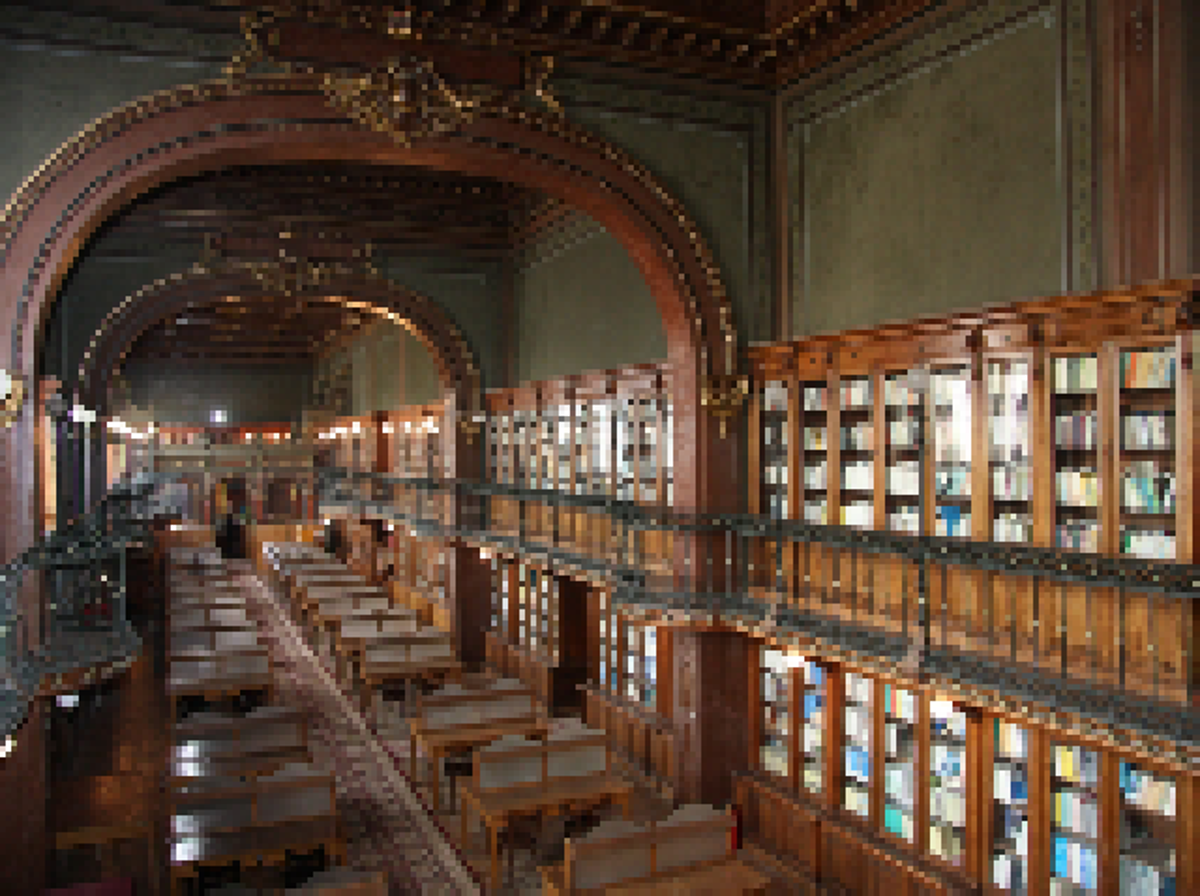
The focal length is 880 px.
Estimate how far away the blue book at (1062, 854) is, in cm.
619.1
